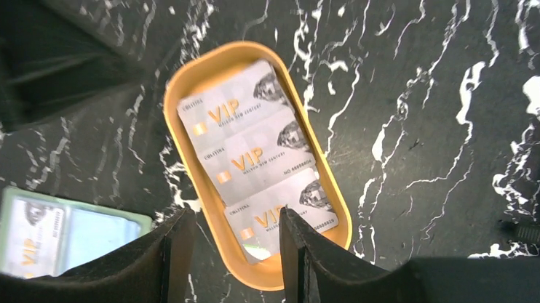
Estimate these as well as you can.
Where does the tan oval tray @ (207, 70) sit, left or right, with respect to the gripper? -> Left.
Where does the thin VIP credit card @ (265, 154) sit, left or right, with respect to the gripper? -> Right.
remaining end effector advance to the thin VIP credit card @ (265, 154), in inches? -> 4.0 in.
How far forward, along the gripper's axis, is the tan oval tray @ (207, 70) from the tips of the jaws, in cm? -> 15.3 cm.
